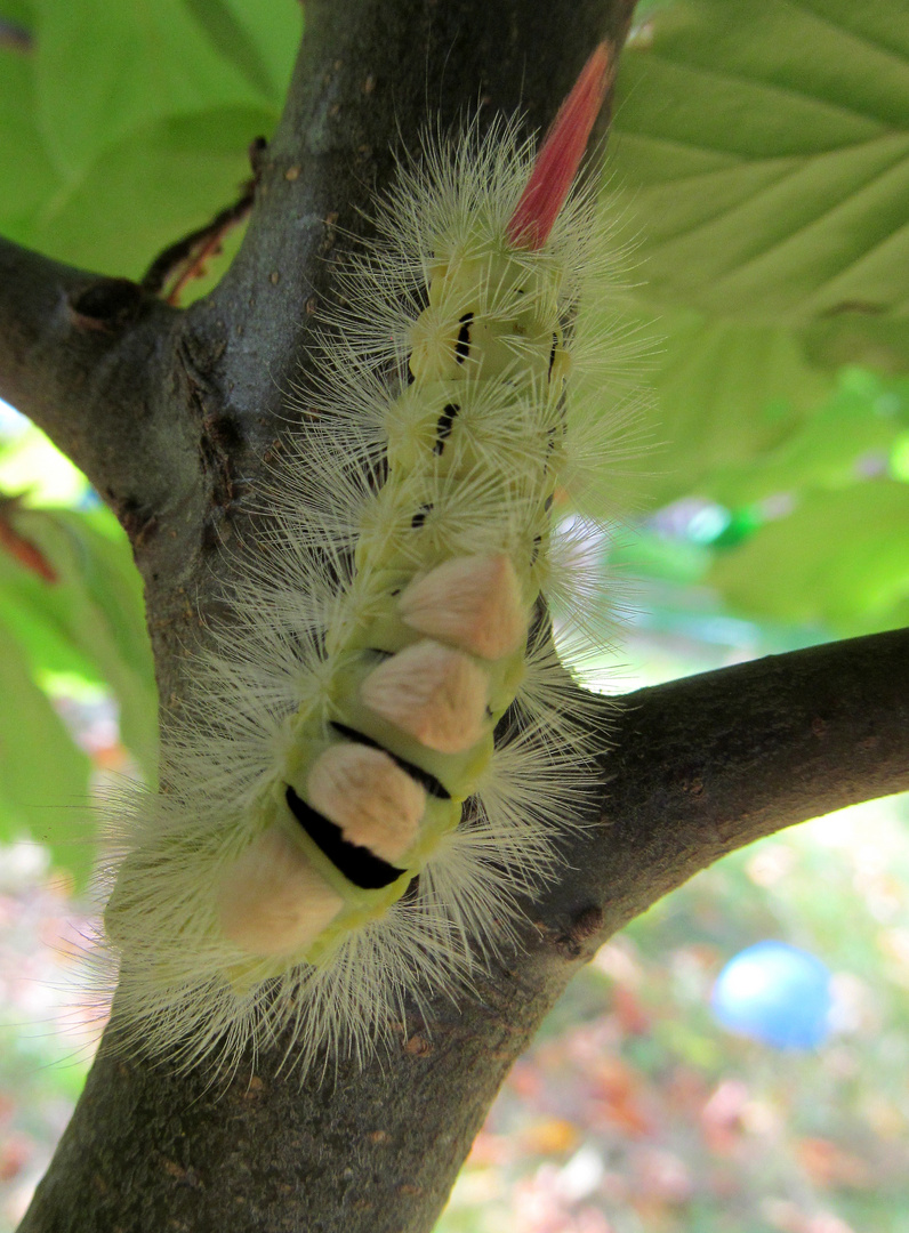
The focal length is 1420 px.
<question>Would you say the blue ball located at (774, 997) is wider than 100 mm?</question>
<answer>yes</answer>
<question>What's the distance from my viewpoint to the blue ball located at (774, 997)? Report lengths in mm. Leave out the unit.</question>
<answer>2269</answer>
